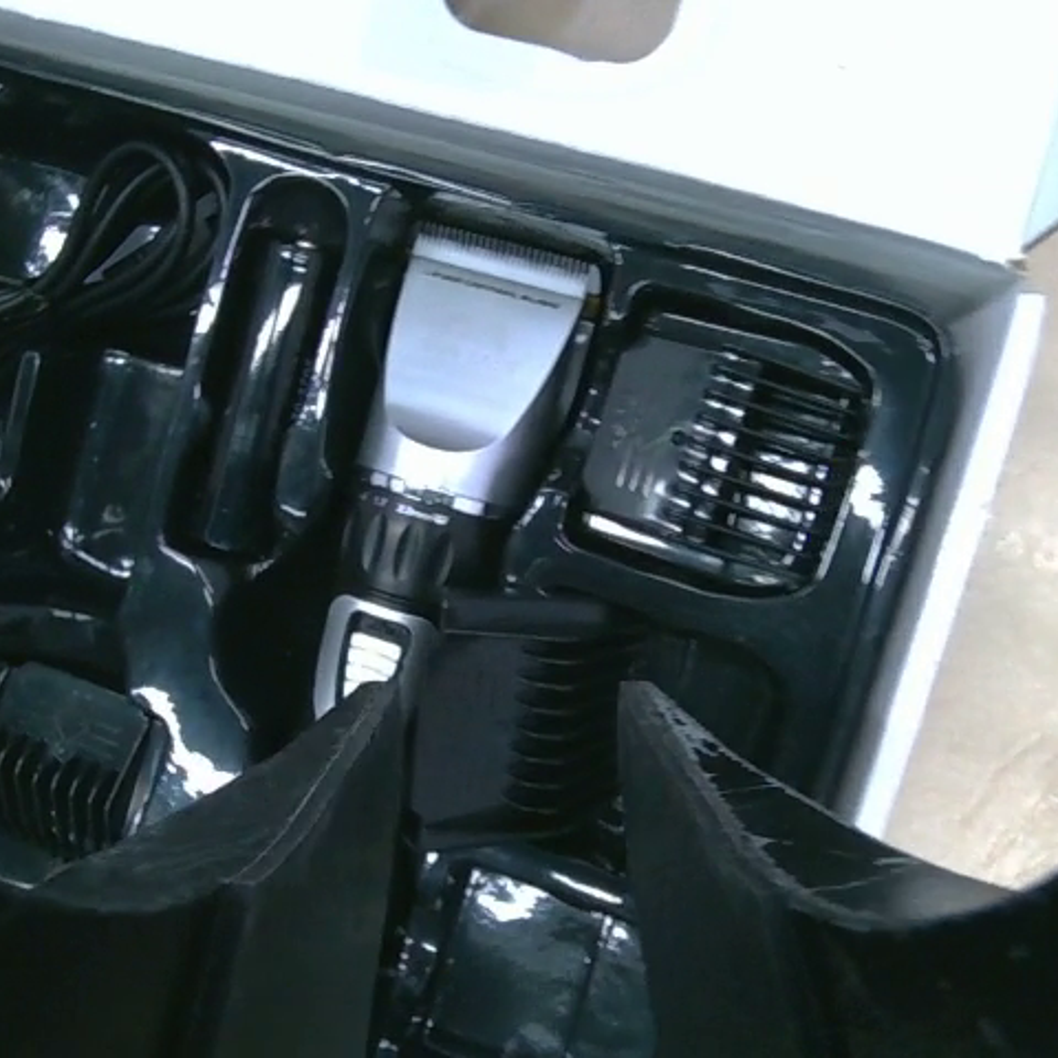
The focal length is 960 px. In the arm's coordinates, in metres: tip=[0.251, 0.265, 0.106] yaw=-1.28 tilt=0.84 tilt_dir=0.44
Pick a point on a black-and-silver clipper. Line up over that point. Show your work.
Black-and-silver clipper: pixel (472, 397)
Going straight down, the gripper lands at: (544, 679)
Offset right in the image ≈ -0.015 m
Offset up in the image ≈ 0.057 m
Image right, in the arm's axes = (cos(yaw), sin(yaw)) = (cos(-1.28), sin(-1.28)) = (0.287, -0.958)
Image up, in the arm's axes = (-sin(yaw), cos(yaw)) = (0.958, 0.287)
Move = offset right * image right + offset up * image up = -0.015 * (0.287, -0.958) + 0.057 * (0.958, 0.287) = (0.050, 0.031) m
New position = tip + move = (0.251, 0.265) + (0.050, 0.031) = (0.301, 0.296) m
Length of the move = sqrt(0.050^2 + 0.031^2) = 0.059 m
Lined up before moving (within 0.02 m)? 0.059 >= 0.02, so no
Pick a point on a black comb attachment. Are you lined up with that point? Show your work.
Black comb attachment: pixel (65, 748)
Going straight down, the gripper lands at: (544, 679)
Offset right in the image ≈ -0.106 m
Offset up in the image ≈ -0.017 m
Image right, in the arm's axes = (cos(yaw), sin(yaw)) = (cos(-1.28), sin(-1.28)) = (0.287, -0.958)
Image up, in the arm's axes = (-sin(yaw), cos(yaw)) = (0.958, 0.287)
Move = offset right * image right + offset up * image up = -0.106 * (0.287, -0.958) + (-0.017) * (0.958, 0.287) = (-0.047, 0.097) m
New position = tip + move = (0.251, 0.265) + (-0.047, 0.097) = (0.204, 0.362) m
Length of the move = sqrt((-0.047)^2 + 0.097^2) = 0.108 m
Lined up (within 0.02 m)? 0.108 >= 0.02, so no
